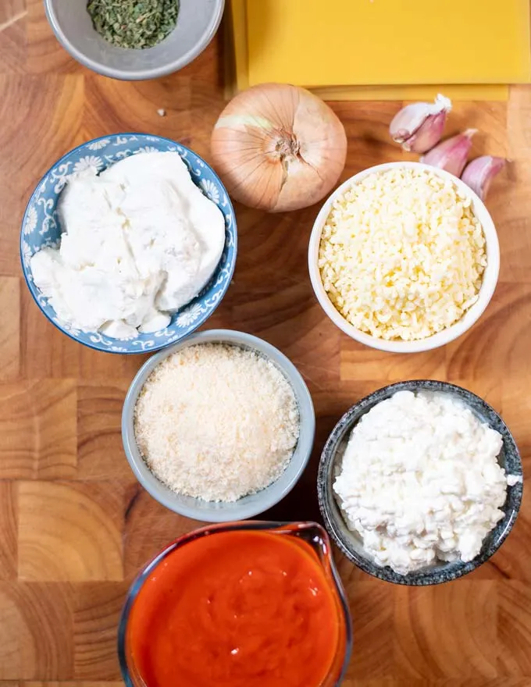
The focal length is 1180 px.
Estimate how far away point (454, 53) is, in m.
0.724
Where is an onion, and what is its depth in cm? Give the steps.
Pixel: (279, 147)
Edge pixels: (213, 135), (344, 160)
Size in the image = √((344 − 213)² + (160 − 135)²) = 133 px
Physical size ≈ 7.8 cm
Distance from the camera = focal length × physical size ÷ size in the image = 1180 × 7.8 ÷ 133 = 69.2 cm
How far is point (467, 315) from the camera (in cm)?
68.9
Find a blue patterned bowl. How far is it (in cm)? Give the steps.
Pixel: (50, 235)
Edge pixels: (58, 161), (203, 322)
Size in the image = √((203 − 58)² + (322 − 161)²) = 217 px
Physical size ≈ 12.6 cm
Distance from the camera = focal length × physical size ÷ size in the image = 1180 × 12.6 ÷ 217 = 68.5 cm
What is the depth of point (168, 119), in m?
0.727
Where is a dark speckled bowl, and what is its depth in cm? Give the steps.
Pixel: (356, 542)
Edge pixels: (320, 507), (520, 464)
Size in the image = √((520 − 320)² + (507 − 464)²) = 205 px
Physical size ≈ 11.4 cm
Distance from the camera = focal length × physical size ÷ size in the image = 1180 × 11.4 ÷ 205 = 65.6 cm
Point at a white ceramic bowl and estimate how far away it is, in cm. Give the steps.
Pixel: (445, 332)
Edge pixels: (309, 268), (498, 267)
Size in the image = √((498 − 309)² + (268 − 267)²) = 189 px
Physical size ≈ 11.0 cm
Distance from the camera = focal length × physical size ÷ size in the image = 1180 × 11.0 ÷ 189 = 68.7 cm
